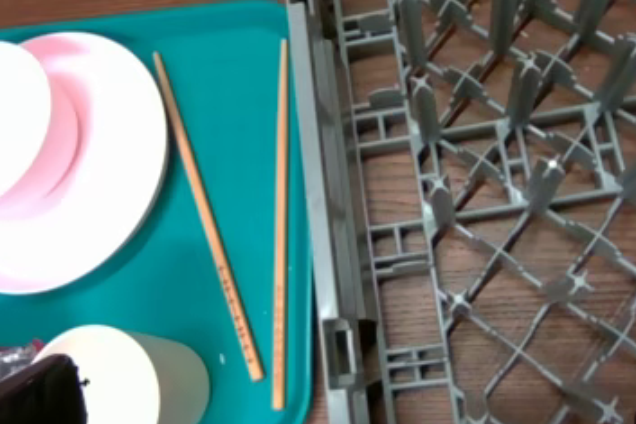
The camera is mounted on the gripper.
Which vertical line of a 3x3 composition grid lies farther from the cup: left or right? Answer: Right.
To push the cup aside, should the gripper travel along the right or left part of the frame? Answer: Left.
